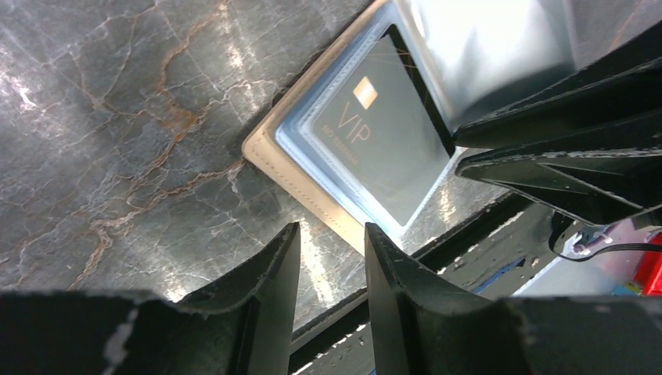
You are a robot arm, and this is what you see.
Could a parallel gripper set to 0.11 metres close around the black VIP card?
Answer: Yes
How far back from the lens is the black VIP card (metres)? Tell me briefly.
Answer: 0.144 metres, roughly.
